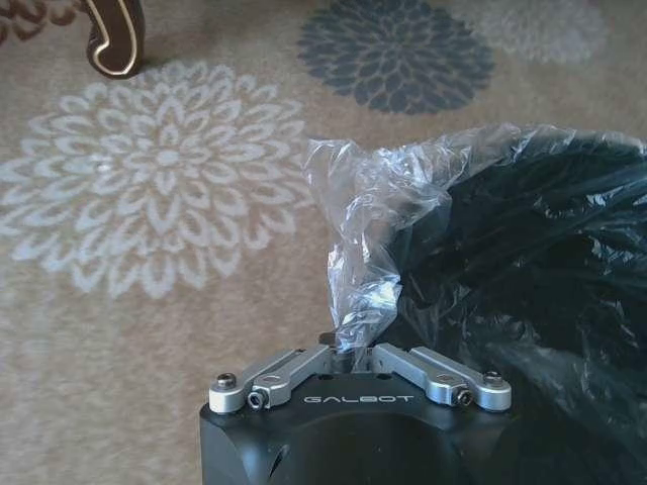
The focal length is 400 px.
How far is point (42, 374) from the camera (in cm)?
42.2
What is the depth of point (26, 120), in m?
0.60
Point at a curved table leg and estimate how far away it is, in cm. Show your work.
Position in the image: (115, 45)
Edge pixels: (90, 38), (143, 38)
Apparent size = 143 - 90 = 53 px
Real size ≈ 8.0 cm
Distance from the camera = focal length × real size / apparent size = 400 × 8.0 / 53 = 60.4 cm
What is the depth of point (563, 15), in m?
0.86
